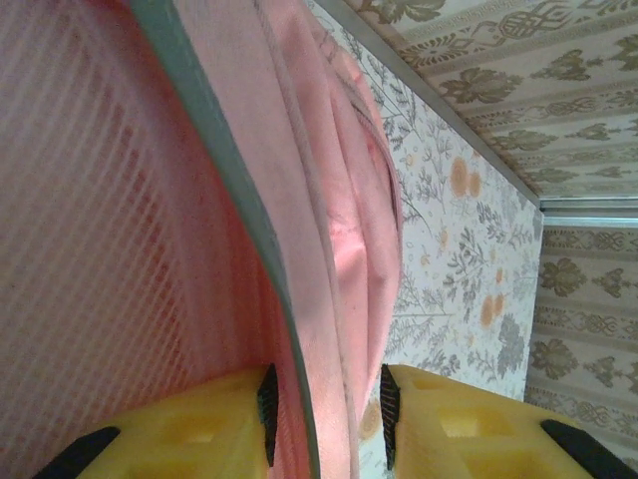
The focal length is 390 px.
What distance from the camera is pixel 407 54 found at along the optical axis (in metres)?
0.329

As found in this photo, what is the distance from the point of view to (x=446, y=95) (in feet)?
1.260

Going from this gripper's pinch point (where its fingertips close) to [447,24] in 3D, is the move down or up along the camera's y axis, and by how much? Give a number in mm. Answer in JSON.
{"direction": "up", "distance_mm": 194}

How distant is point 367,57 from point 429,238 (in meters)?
0.163

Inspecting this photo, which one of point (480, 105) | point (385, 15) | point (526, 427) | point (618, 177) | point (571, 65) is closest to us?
point (526, 427)

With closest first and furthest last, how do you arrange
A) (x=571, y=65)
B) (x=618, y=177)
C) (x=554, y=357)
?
(x=571, y=65), (x=618, y=177), (x=554, y=357)

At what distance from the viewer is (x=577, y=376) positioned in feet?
2.080

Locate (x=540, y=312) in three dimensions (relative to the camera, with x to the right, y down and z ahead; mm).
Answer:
(390, 130, 688)

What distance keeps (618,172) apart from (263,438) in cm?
60.9

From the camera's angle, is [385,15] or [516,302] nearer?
[385,15]

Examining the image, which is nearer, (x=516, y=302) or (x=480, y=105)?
(x=480, y=105)

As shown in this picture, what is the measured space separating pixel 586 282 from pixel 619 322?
0.076 metres

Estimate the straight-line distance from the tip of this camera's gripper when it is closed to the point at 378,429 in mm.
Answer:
249

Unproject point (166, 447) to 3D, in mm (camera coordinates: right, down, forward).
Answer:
(-24, 32, 60)

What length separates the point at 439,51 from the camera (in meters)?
0.319

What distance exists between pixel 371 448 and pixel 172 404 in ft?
0.903

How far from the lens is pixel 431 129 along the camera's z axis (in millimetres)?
342

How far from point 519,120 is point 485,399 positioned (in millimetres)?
421

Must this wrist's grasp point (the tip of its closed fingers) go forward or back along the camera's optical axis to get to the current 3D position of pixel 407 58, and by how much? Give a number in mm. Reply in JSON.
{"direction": "forward", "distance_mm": 240}

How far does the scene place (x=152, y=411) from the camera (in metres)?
0.069

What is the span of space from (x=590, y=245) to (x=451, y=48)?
1.705 feet

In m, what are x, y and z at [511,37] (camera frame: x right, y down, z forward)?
(0.142, -0.152, 0.289)

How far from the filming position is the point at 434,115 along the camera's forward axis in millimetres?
345

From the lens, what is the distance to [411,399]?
0.236 ft

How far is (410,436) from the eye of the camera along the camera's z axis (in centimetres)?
6.6

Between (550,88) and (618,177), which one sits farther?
(618,177)

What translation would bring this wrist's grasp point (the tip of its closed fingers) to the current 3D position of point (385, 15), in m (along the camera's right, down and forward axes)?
(0.045, -0.201, 0.193)
